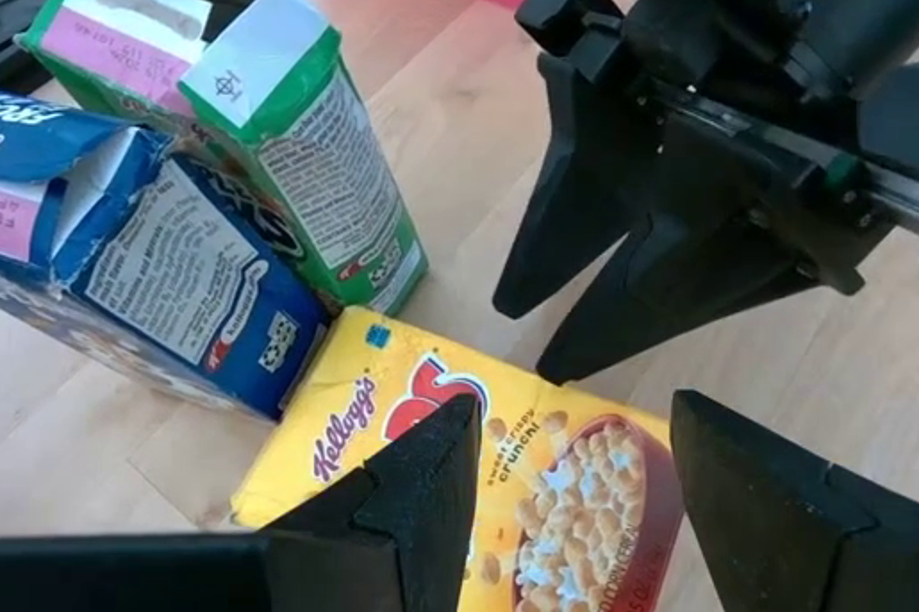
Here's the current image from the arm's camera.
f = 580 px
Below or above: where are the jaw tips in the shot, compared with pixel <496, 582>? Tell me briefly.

In the shot, the jaw tips are above pixel <496, 582>.

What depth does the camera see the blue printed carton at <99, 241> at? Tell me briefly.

Its depth is about 120 mm.

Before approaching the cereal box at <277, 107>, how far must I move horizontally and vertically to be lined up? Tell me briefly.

It needs 66 mm left and 54 mm up.

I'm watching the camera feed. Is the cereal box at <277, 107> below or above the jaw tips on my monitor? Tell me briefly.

The cereal box at <277, 107> appears above the jaw tips in the photo.

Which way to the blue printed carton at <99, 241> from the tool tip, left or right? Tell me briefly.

Pretty sure it's left.

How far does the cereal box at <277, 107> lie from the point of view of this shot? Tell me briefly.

It's roughly 132 mm from the lens.

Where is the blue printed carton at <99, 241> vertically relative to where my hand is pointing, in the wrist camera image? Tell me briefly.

Shift 28 mm up to line up.

